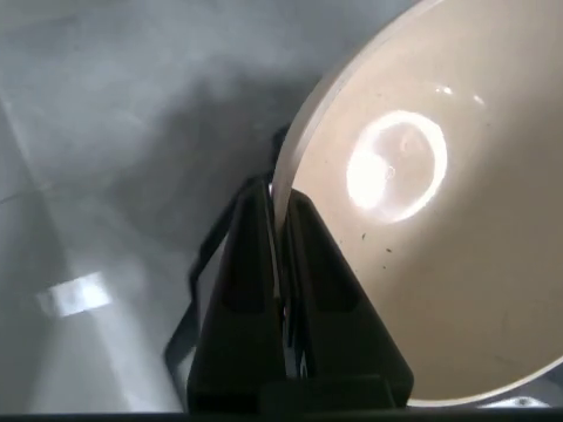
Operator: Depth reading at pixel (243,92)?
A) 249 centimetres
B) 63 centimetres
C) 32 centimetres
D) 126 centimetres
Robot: B
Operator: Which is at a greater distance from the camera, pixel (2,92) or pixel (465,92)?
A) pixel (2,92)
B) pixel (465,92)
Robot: A
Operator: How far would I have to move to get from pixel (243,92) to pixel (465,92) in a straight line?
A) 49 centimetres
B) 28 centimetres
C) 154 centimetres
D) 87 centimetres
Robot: A
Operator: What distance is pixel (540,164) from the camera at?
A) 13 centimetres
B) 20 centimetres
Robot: B
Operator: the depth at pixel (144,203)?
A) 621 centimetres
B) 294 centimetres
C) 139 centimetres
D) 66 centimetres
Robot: D
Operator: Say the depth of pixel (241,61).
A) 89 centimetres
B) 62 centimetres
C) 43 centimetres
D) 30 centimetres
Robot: B
